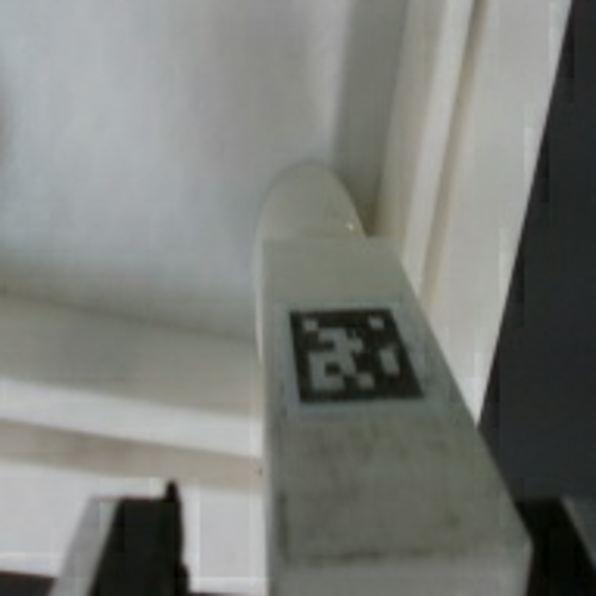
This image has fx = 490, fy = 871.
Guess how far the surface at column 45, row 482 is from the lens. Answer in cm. Its depth is about 13.0 centimetres.
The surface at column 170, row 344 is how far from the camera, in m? Close to 0.145 metres.
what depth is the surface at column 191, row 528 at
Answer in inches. It's roughly 5.5 inches from the lens.
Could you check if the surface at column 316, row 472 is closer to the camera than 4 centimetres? No
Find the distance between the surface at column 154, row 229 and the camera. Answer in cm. It's 14.3 centimetres away.
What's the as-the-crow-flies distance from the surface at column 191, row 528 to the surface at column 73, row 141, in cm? Roughly 6.8 centimetres in a straight line.
